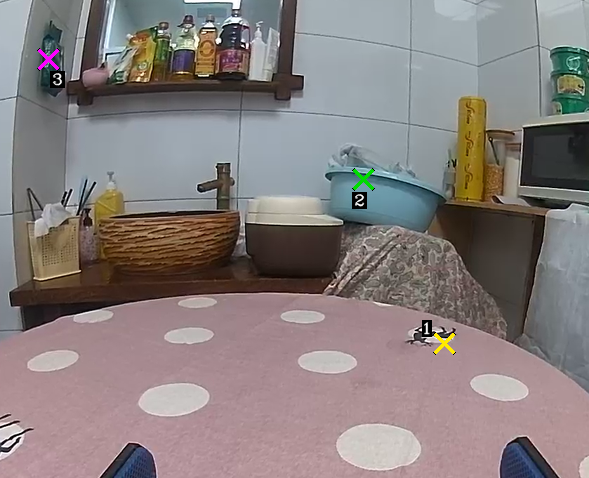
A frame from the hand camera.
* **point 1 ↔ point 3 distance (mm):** 1200
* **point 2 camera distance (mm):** 1125
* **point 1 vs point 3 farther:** point 3
